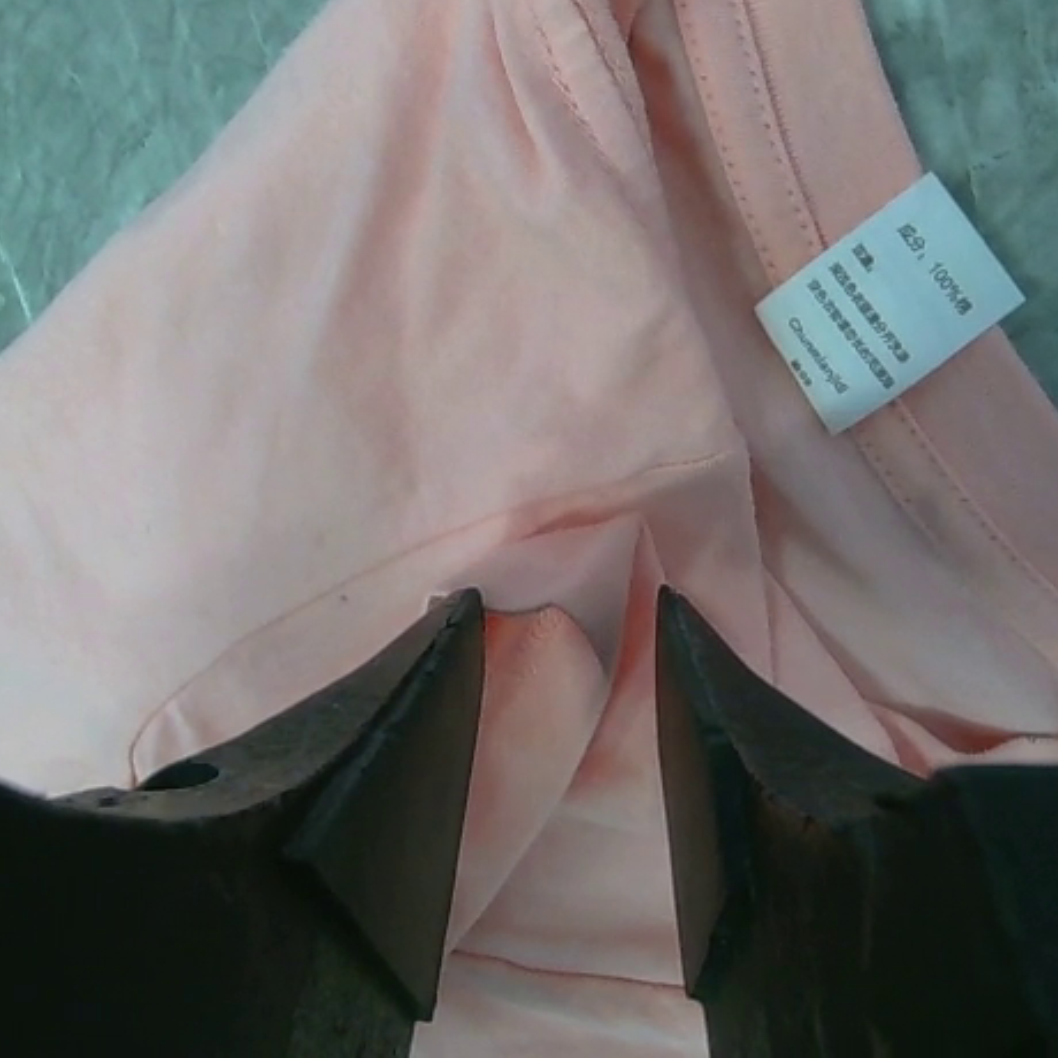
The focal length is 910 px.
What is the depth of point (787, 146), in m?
0.142
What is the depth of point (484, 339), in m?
0.169
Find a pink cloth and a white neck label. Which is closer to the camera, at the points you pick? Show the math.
Pink cloth: pixel (428, 343), depth ≈ 17.7 cm
White neck label: pixel (868, 320), depth ≈ 14.0 cm
Depths: 14.0 < 17.7
Answer: white neck label
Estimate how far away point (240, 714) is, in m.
0.232
